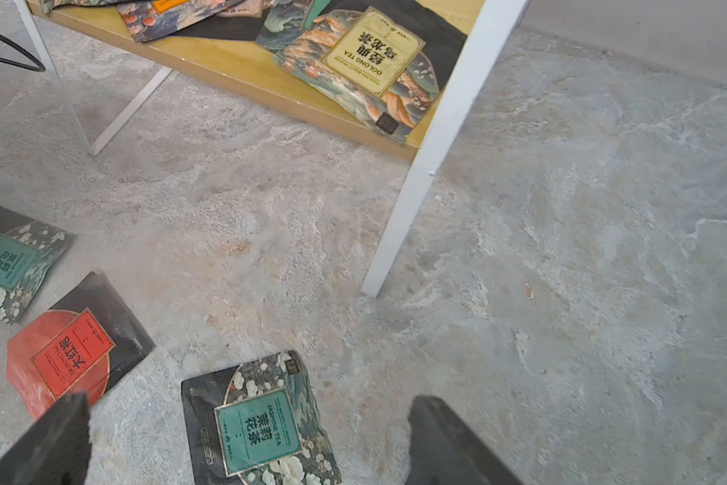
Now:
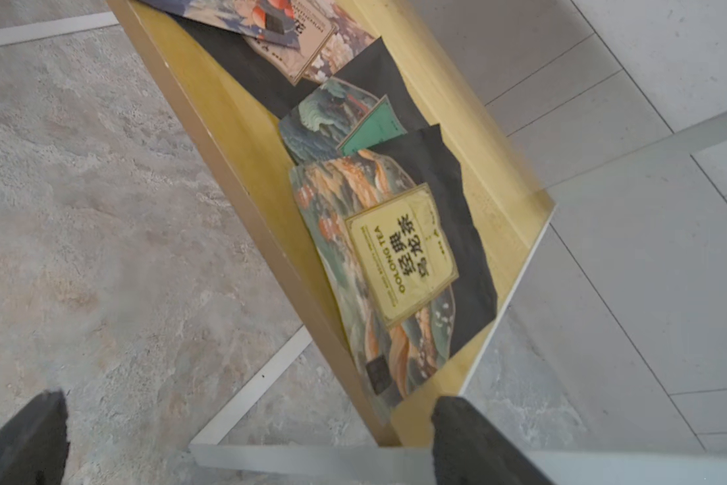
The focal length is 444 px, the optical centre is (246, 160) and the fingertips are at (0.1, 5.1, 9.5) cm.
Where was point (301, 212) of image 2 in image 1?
[292, 74]
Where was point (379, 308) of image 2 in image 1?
[368, 90]
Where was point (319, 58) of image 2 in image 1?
out of view
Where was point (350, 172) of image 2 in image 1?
[311, 35]
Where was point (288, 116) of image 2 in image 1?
[260, 34]
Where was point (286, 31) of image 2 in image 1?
out of view
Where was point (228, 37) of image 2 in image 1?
[207, 22]
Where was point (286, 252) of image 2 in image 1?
[299, 100]
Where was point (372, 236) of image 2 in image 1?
[344, 57]
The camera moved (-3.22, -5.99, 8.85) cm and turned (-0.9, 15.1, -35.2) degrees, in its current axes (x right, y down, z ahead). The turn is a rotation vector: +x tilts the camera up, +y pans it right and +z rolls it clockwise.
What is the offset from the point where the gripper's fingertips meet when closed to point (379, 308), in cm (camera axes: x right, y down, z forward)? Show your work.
In image 1: (368, 90)
Lens distortion: small, but non-square pixels can throw off triangulation
Depth by eye ≈ 15.1 cm
Right of the camera ≈ 4.5 cm
Down from the camera ≈ 4.7 cm
From the fingertips = (right, down, depth) − fingertips = (4.5, 4.7, 15.1) − (0.1, 5.1, 9.5) = (4.4, -0.4, 5.6) cm
Between the fingers? no
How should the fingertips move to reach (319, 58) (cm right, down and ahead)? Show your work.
In image 1: out of view, so can't triangulate
Depth by eye ≈ 20.0 cm
Right of the camera ≈ 3.3 cm
Down from the camera ≈ -4.3 cm
From the fingertips = (right, down, depth) − fingertips = (3.3, -4.3, 20.0) − (0.1, 5.1, 9.5) = (3.2, -9.4, 10.5) cm
Between the fingers? no
